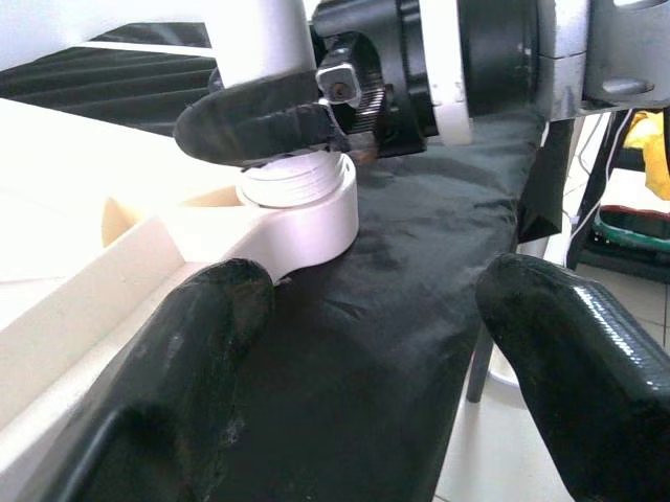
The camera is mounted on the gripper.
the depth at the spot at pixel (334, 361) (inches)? Around 6.6 inches.
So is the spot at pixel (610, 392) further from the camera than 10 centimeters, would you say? No
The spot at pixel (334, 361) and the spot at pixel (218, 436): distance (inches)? Looks like 4.0 inches.
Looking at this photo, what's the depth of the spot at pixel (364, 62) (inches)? About 5.0 inches.
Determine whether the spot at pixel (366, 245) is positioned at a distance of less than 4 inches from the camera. No
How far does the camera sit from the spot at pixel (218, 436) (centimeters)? Approximately 6.9 centimeters.
